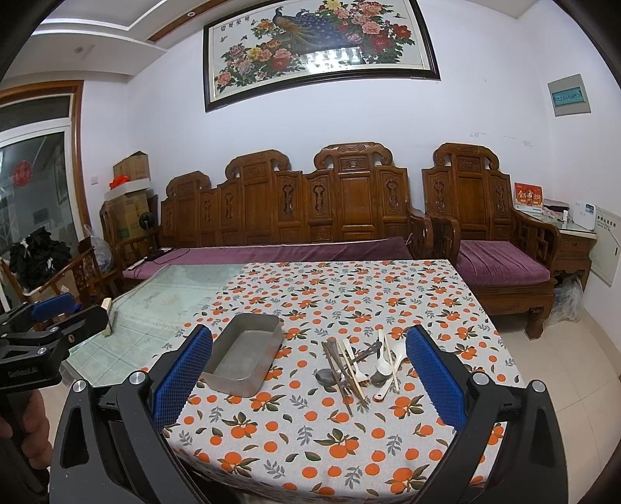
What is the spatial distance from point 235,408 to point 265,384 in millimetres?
80

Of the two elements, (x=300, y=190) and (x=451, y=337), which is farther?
(x=300, y=190)

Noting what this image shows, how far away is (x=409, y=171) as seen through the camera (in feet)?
4.62

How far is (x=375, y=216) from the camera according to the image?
58.17 inches

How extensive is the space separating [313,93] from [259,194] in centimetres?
83.7

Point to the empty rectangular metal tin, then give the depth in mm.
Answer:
(245, 355), 495 mm

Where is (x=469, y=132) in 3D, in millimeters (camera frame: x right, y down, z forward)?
(1098, -886, 1183)

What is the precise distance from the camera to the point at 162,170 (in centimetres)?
186.3

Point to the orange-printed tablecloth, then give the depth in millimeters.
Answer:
(330, 446), 279 millimeters

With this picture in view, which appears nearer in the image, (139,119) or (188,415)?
(188,415)

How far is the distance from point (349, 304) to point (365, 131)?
1.26m

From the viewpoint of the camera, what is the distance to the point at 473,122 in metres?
1.14

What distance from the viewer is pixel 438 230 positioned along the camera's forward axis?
103.8 centimetres

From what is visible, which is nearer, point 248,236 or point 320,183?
point 320,183

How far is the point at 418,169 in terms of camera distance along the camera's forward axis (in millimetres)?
1386

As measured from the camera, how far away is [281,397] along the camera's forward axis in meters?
0.38

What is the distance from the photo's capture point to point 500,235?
123.4 cm

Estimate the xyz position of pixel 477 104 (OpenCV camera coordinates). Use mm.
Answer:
(1180, -1104, 1078)

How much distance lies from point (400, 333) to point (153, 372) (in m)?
0.53
